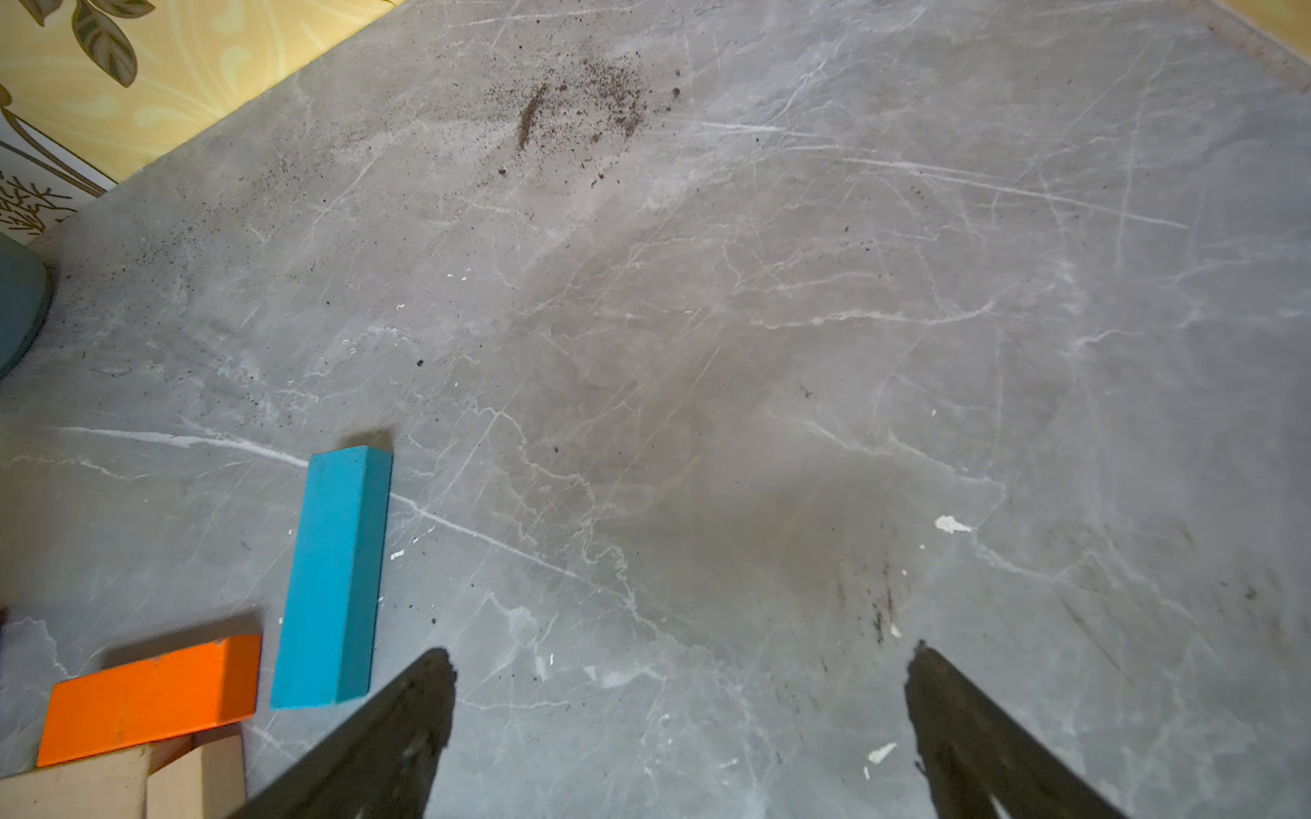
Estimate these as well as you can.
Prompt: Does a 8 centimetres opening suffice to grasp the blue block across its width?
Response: Yes

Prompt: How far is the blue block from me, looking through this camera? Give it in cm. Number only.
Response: 18.0

